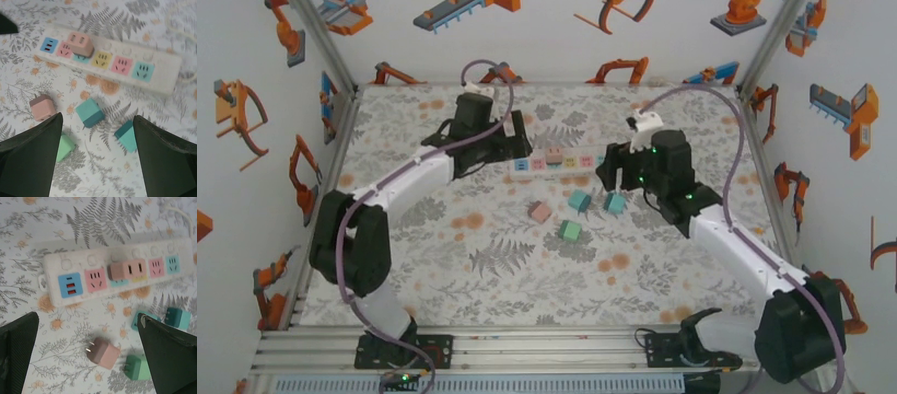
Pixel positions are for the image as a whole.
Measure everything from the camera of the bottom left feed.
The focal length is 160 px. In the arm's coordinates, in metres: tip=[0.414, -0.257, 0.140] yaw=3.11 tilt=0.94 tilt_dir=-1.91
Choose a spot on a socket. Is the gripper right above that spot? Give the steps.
Socket: pixel (120, 271)
Spot straight below the gripper: (58, 307)
Offset right in the picture ≈ 0.072 m
Offset up in the picture ≈ 0.054 m
Picture right, in the arm's axes = (cos(yaw), sin(yaw)) = (cos(3.11), sin(3.11)) = (-1.000, 0.032)
Picture up, in the arm's axes = (-sin(yaw), cos(yaw)) = (-0.032, -1.000)
Move = offset right · picture right + offset up · picture up = 0.072 · (-1.000, 0.032) + 0.054 · (-0.032, -1.000) = (-0.074, -0.052) m
Target = tip + move = (0.414, -0.257) + (-0.074, -0.052) = (0.340, -0.309) m
Length of the move = √((-0.074)² + (-0.052)²) = 0.090 m
Lined up (within 0.02 m)? 0.090 ≥ 0.02, so no
